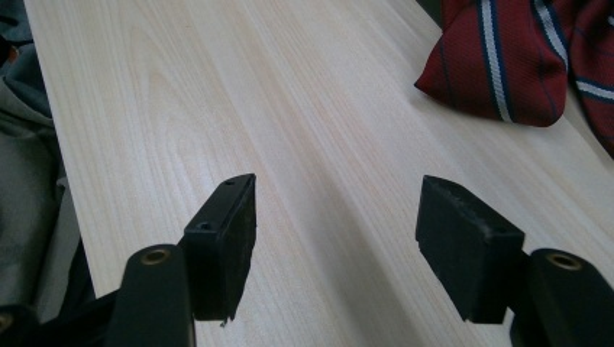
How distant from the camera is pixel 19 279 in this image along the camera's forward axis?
21.4cm

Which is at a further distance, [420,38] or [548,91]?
[420,38]

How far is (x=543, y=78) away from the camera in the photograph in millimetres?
139

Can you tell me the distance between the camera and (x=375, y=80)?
17.3 cm

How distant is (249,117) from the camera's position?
0.583 feet

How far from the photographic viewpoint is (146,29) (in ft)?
0.68

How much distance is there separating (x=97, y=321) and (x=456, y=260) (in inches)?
3.21

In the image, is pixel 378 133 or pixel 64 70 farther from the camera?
pixel 64 70

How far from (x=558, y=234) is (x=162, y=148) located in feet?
0.67

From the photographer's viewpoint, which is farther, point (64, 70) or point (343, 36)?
point (64, 70)

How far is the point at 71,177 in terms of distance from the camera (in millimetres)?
183

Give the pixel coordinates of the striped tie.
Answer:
(507,65)

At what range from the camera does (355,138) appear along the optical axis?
0.17m

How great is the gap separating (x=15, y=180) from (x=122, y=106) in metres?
0.12

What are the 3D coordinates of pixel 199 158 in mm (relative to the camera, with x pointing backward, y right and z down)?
(-175, -60, -8)

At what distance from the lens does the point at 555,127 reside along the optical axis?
153mm

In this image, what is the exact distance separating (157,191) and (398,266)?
13.2 cm

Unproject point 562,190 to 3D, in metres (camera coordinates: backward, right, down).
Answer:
(-0.145, 0.119, 0.008)
